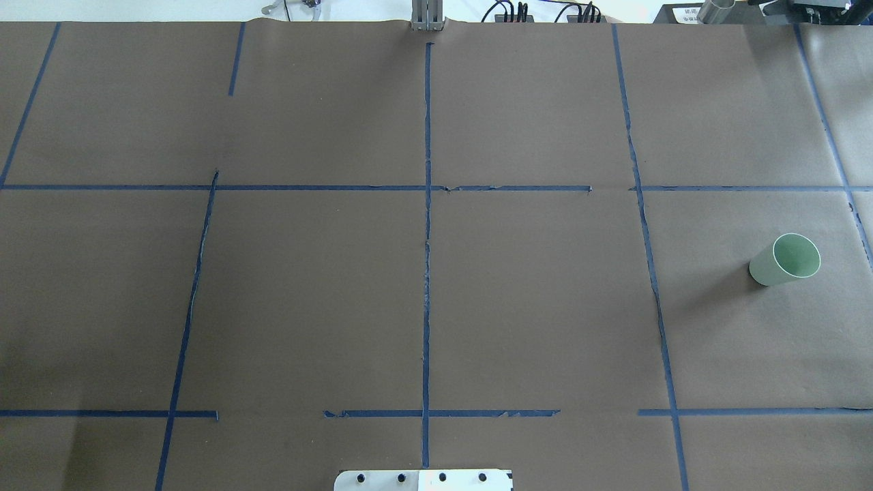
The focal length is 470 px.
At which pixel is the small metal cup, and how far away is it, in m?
(712, 11), 1.073 m
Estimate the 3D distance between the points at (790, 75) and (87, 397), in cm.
145.0
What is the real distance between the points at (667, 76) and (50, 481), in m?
1.308
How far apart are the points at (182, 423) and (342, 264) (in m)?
0.353
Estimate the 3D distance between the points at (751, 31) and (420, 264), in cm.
89.6
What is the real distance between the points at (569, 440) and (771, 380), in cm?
35.8
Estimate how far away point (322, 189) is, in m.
0.898
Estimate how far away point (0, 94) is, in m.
0.973
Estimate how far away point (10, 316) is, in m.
0.798
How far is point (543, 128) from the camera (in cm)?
94.5
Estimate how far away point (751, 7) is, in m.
1.101
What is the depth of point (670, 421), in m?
0.758
